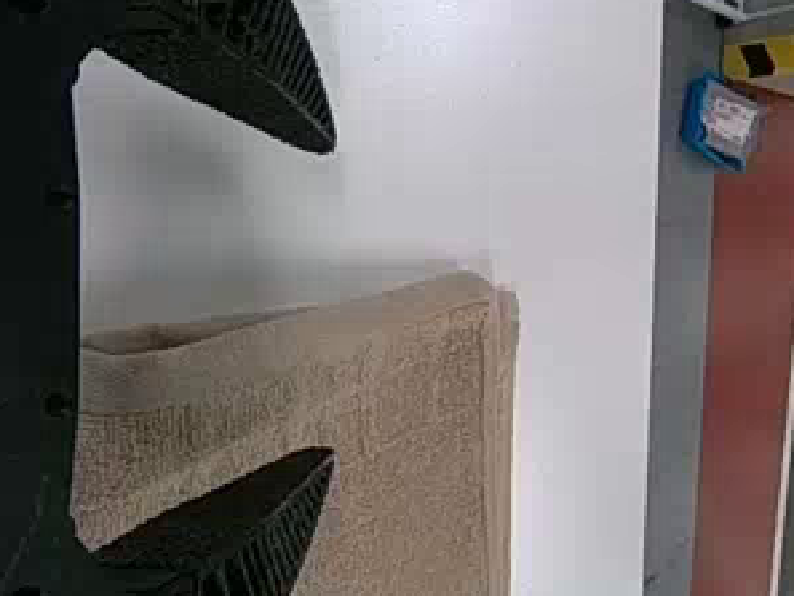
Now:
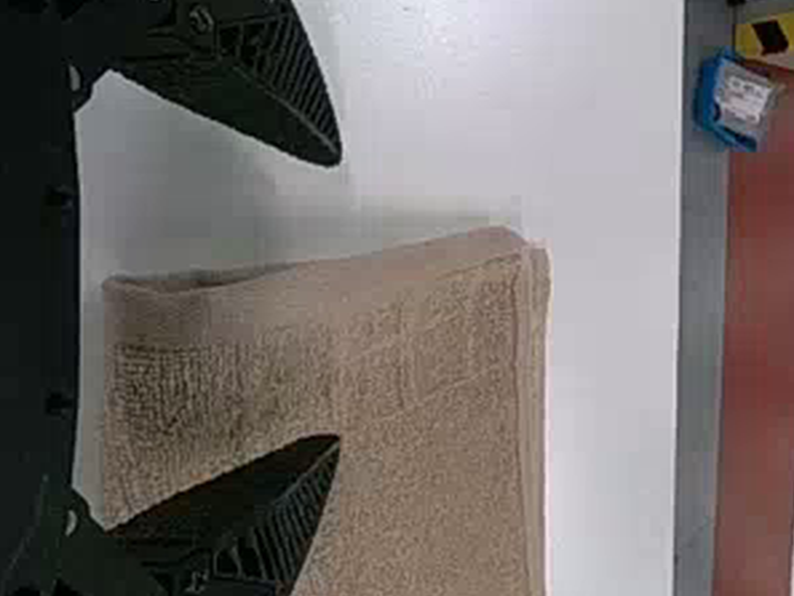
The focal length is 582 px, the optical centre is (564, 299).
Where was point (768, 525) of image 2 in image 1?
[747, 543]
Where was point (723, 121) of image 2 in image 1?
[709, 141]
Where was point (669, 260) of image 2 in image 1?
[641, 299]
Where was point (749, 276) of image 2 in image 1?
[732, 295]
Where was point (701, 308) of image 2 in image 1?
[684, 326]
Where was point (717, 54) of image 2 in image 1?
[704, 76]
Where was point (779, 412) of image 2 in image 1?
[759, 431]
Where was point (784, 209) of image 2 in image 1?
[768, 229]
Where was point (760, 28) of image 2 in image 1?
[747, 50]
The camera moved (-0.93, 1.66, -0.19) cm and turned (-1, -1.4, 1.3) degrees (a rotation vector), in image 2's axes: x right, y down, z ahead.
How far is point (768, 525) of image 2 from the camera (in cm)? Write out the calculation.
Same point in image 1: (747, 543)
Lens distortion: small
Corrected for the turn = (747, 543) rotated by (1, 1.4, -1.3) degrees = (767, 529)
Shift in y = 529 - 525 = 4 px, too small to triangulate
Depth by eye: about 268.3 cm
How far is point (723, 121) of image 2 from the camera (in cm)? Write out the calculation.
Same point in image 1: (709, 141)
Lens distortion: small
Corrected for the turn = (709, 141) rotated by (1, 1.4, -1.3) degrees = (721, 126)
Shift in y = 126 - 121 = 5 px, too small to triangulate
Depth by eye: about 177.3 cm
